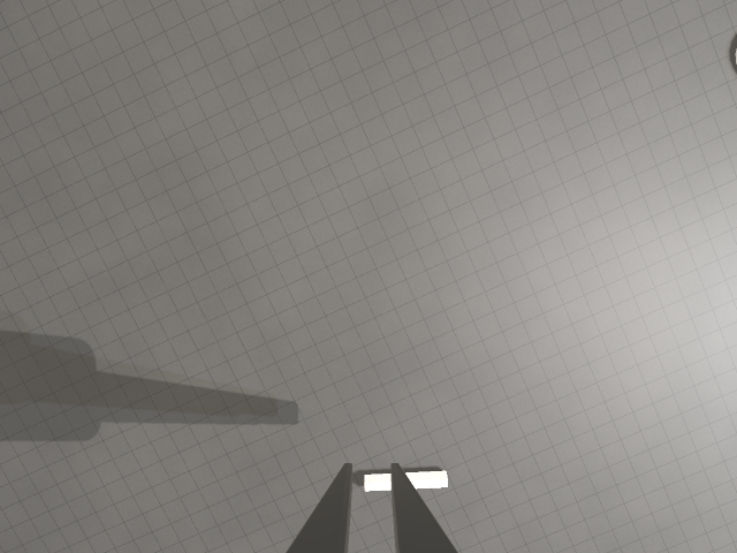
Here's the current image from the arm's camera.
What distance separates point (x=238, y=239) from the camera? Use cm. Digits only.
16.4

Give me the direct distance from point (x=709, y=271) to point (x=361, y=438). Use cm. Digits only.
14.5

Guess how far point (x=361, y=438) is from the lens. Use cm. Digits only.
17.2

Would you say point (x=242, y=530) sits under 30 centimetres away from the camera? Write 1 for yes and 0 for no.
1

is point (x=709, y=271) closer than 40 centimetres to the camera
Write 1 for yes and 0 for no.
1

Report the depth value at point (x=605, y=454). Use cm. Digits only.
17.2

